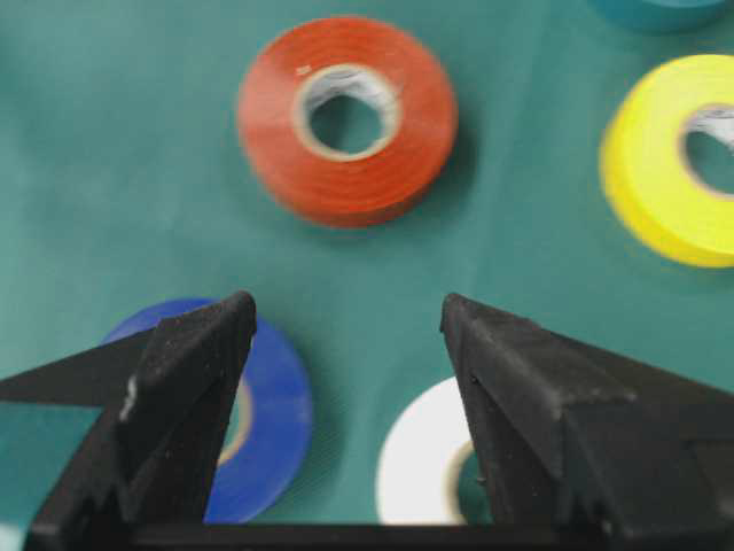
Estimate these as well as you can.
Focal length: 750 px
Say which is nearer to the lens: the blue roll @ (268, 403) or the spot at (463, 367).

spot at (463, 367)

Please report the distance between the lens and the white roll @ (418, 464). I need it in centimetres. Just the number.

23

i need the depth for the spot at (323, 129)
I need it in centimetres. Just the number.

28

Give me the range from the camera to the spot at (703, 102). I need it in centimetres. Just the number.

26

